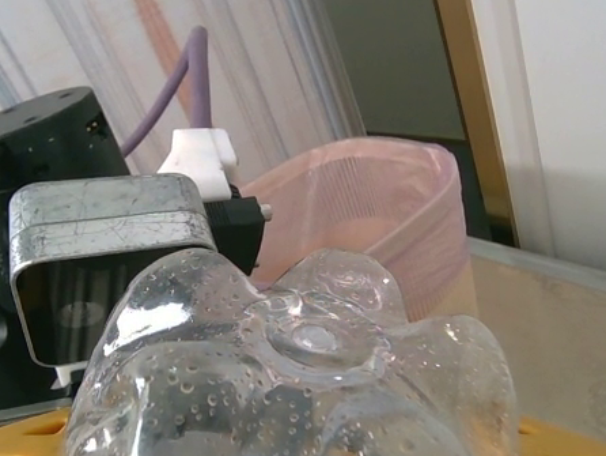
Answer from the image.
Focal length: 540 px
(1) what is the distance from camera to point x=372, y=233 minus the distance to point x=317, y=277
Give it in centimeters.
Solution: 58.5
(2) Camera-to-point x=319, y=199 range in centimeters?
Solution: 67.1
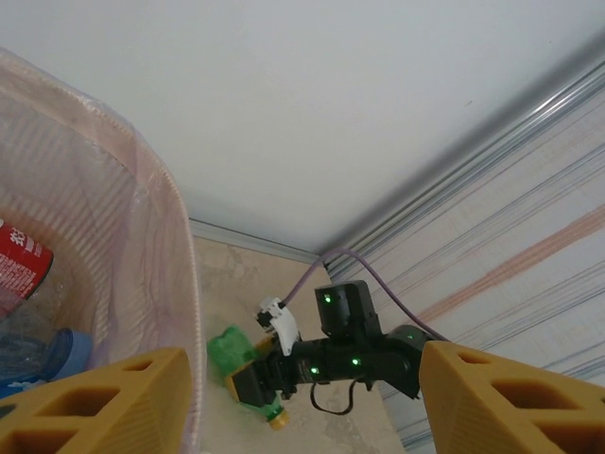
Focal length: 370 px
(3) what is the distance from camera to point x=161, y=149 minus the distance to point x=109, y=378
Give it in centimeters.
Solution: 56.3
(4) Camera-to-point x=475, y=316 range in centimeters?
Solution: 81.5
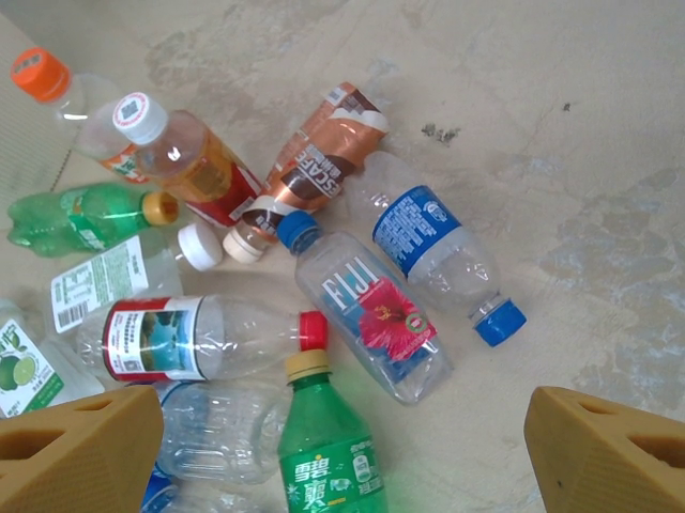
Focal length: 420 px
(5) Camera-to-point x=480, y=343 range in centimeters?
Solution: 29.8
